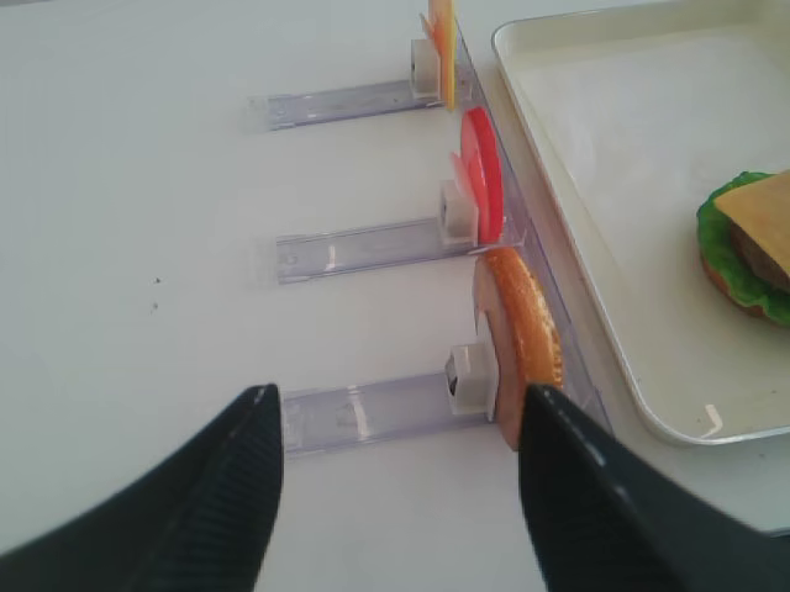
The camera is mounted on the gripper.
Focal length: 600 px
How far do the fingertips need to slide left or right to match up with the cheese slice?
Right 7.9 in
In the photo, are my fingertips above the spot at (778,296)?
No
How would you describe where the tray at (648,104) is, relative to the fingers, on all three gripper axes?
Right 7.7 in, up 0.7 in and forward 14.9 in
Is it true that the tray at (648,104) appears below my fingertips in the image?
No
